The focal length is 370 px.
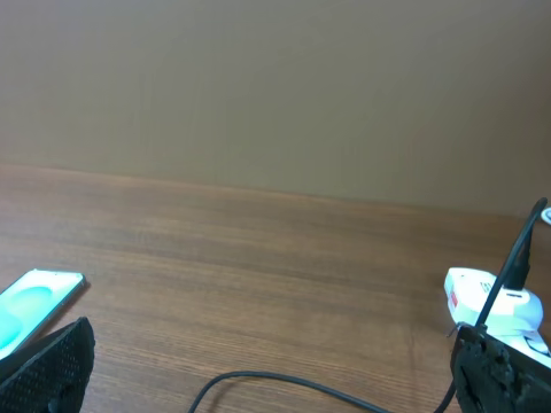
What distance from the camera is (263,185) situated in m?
0.650

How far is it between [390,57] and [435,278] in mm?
312

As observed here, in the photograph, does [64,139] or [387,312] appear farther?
[64,139]

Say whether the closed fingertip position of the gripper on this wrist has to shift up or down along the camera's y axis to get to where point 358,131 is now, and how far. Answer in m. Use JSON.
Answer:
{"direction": "up", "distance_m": 0.152}

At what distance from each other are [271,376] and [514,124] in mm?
497

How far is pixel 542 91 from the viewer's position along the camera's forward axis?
0.516 m

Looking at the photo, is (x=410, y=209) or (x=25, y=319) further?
(x=410, y=209)

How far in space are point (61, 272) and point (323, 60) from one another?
446 millimetres

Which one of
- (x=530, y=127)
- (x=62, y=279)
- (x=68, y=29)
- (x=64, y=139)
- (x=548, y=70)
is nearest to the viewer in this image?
(x=62, y=279)

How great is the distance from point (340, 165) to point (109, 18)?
0.430 meters

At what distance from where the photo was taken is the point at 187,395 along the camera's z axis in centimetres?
28.6

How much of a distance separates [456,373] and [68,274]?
0.409m

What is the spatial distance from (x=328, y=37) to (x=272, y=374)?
0.451m

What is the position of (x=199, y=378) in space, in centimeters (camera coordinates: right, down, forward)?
(-6.2, 13.9, 30.1)

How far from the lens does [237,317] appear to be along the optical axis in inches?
14.45

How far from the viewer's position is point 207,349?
1.076 ft

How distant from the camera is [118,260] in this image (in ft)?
1.459

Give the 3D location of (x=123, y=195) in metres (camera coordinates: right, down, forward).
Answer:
(-0.250, -0.018, 0.611)

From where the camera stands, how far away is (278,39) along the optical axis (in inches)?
21.43

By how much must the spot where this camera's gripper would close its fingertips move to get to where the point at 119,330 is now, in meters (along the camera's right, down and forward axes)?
(-0.144, 0.081, 0.248)

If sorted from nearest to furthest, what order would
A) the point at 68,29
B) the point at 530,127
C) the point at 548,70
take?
the point at 548,70 < the point at 530,127 < the point at 68,29

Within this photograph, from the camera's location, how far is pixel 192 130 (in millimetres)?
629

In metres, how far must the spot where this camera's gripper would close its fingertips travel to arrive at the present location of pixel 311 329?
0.275

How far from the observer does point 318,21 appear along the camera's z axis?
1.723 feet

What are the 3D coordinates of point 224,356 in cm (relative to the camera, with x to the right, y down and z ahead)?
(-4.4, 13.0, 32.2)

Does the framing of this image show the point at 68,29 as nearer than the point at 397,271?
No

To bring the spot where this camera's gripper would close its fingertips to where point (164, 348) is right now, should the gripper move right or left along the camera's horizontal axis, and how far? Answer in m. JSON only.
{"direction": "left", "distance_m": 0.097}
